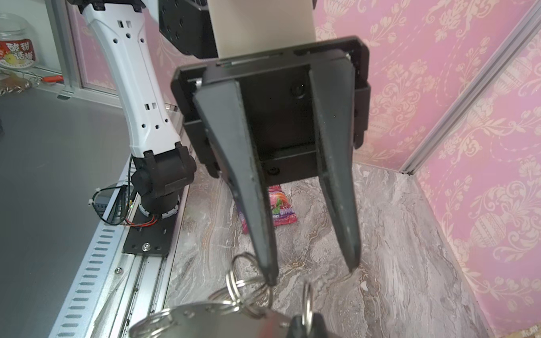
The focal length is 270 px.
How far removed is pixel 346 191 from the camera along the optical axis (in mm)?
96

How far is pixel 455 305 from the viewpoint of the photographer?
584 mm

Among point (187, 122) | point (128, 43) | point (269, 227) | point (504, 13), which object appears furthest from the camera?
point (504, 13)

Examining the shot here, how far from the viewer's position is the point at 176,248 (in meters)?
0.515

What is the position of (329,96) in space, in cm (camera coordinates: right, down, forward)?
(2.6, -3.0, 11.5)

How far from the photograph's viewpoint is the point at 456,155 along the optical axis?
0.769 meters

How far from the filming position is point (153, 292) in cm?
45.9

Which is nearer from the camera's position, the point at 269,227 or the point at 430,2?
the point at 269,227

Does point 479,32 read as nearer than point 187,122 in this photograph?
No

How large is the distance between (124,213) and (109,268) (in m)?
0.100

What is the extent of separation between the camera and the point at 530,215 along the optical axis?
1.785 ft

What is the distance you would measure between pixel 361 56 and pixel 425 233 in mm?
743

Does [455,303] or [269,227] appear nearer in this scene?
[269,227]

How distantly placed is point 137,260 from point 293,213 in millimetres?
311

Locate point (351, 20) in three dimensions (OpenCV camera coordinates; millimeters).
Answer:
(196, -331, 626)

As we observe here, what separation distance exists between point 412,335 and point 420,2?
2.281 feet

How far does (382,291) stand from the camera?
0.560 metres

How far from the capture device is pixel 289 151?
6.21 inches

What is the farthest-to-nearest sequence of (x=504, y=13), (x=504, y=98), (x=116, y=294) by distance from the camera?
(x=504, y=98), (x=504, y=13), (x=116, y=294)

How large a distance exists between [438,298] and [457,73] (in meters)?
0.575

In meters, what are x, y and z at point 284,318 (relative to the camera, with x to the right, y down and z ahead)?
(0.007, 0.061, 0.116)

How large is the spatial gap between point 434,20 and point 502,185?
429 millimetres

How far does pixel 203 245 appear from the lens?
53.1cm
